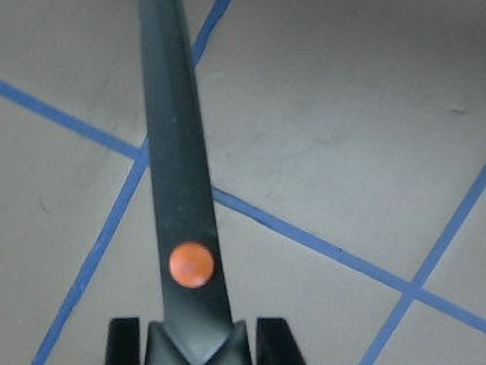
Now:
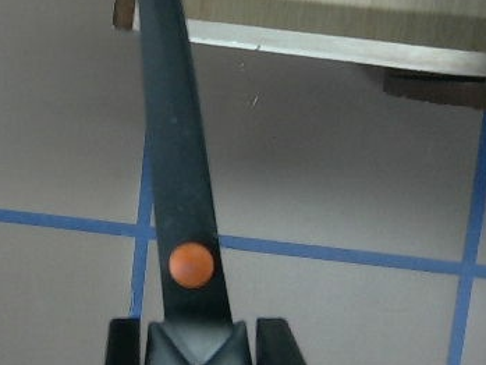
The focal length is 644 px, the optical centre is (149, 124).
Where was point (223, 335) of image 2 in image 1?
moved
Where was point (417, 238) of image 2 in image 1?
out of view
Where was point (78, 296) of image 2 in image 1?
out of view
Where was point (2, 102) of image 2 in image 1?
out of view
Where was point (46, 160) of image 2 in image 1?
out of view
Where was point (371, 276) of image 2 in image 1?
out of view
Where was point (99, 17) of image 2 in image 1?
out of view
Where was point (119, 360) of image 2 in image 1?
on the gripper
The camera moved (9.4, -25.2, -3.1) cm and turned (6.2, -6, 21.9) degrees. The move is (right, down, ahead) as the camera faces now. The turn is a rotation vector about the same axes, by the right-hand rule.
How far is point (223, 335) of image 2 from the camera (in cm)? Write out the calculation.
In image 1: it moved, so can't triangulate
Estimated depth ≈ 14.6 cm
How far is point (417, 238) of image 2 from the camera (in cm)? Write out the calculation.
In image 1: out of view, so can't triangulate
Estimated depth ≈ 46.9 cm
